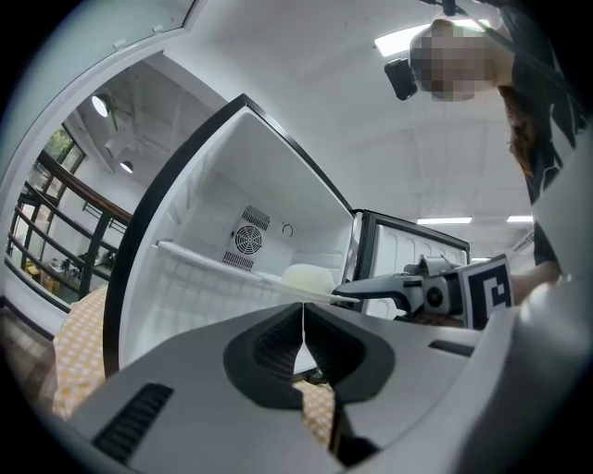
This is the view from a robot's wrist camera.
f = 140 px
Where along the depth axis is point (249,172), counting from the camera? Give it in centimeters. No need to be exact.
Its depth is about 31 cm.

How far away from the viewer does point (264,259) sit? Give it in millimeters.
Around 419 mm.

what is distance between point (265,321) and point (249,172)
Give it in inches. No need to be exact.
I'd say 13 in.

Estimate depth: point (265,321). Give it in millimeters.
Around 75 mm.

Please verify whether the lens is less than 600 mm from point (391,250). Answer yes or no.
Yes.

